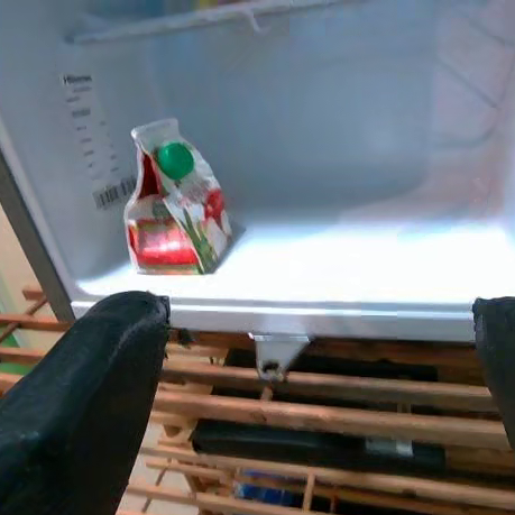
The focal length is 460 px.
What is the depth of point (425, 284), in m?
0.323
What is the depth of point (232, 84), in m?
0.451
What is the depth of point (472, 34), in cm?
37.8
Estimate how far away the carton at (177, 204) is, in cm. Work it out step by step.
Actual size ≈ 12.6 cm
Edge pixels: (177, 123), (177, 274)
Size in pixels = 274 − 123 = 151 px
Depth = focal length × actual size ÷ size in pixels = 460 × 12.6 ÷ 151 = 38.4 cm
